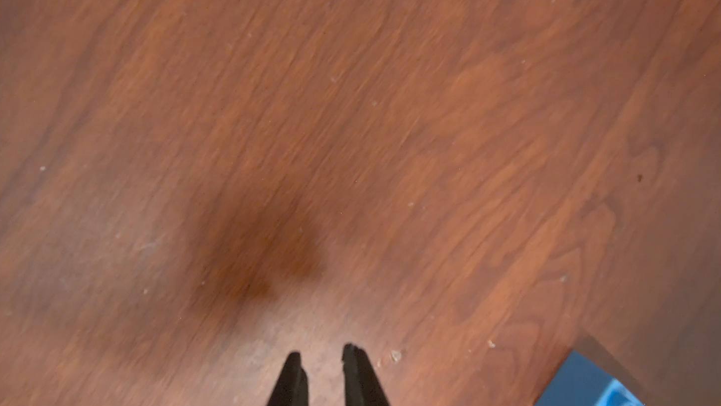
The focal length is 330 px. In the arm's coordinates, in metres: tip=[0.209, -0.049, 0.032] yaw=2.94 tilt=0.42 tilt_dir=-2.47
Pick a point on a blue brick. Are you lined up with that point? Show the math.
Blue brick: pixel (586, 405)
Spot straight below the gripper: (314, 313)
Error right in the image ≈ 0.112 m
Error up in the image ≈ -0.048 m
Image right, in the arm's axes = (cos(yaw), sin(yaw)) = (cos(2.94), sin(2.94)) = (-0.980, 0.200)
Image up, in the arm's axes = (-sin(yaw), cos(yaw)) = (-0.200, -0.980)
Move = error right * image right + error up * image up = 0.112 * (-0.980, 0.200) + (-0.048) * (-0.200, -0.980) = (-0.100, 0.069) m
Goal = tip + move = (0.209, -0.049) + (-0.100, 0.069) = (0.109, 0.020) m
Length of the move = sqrt((-0.100)^2 + 0.069^2) = 0.121 m
Lined up (within 0.02 m)? 0.121 >= 0.02, so no
